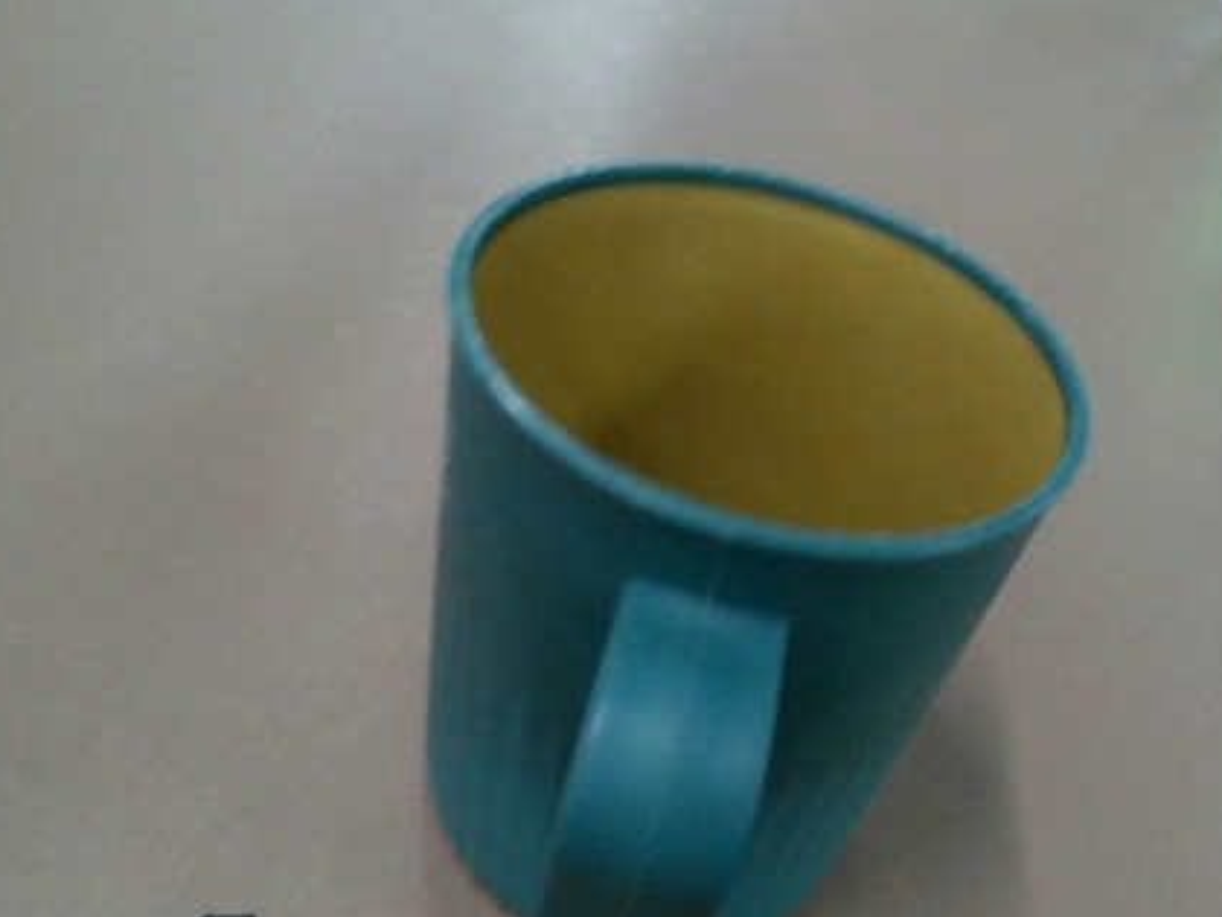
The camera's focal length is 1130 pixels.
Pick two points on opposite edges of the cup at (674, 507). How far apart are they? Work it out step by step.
Actual size: about 11.4 cm
Endpoints: (460, 854), (863, 204)
Size in pixels = sqrt((863 - 460)^2 + (854 - 204)^2) = 765 px
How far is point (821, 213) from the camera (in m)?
0.17
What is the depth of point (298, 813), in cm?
17.7
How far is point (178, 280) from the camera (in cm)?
27.3
